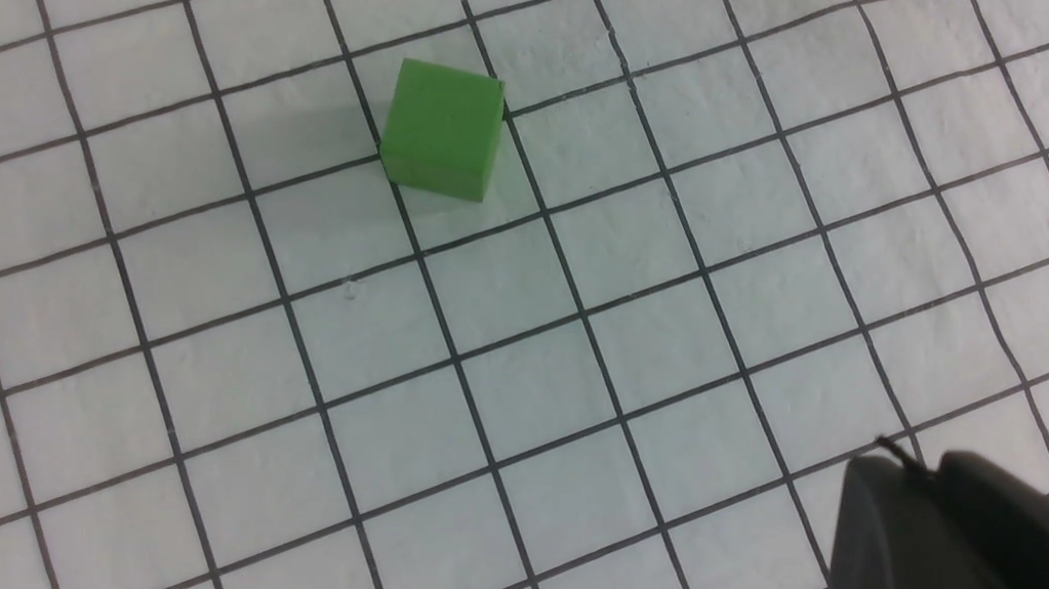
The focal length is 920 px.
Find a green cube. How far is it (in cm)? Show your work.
Pixel: (444, 118)
Endpoints: (428, 189), (456, 70)
Size in pixels = sqrt((456 - 428)^2 + (189 - 70)^2) = 122 px
Real size ≈ 4.3 cm
Depth = focal length * real size / size in pixels = 920 * 4.3 / 122 = 32.4 cm
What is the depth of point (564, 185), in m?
0.346
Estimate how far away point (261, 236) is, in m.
0.331
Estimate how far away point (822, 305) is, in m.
0.347
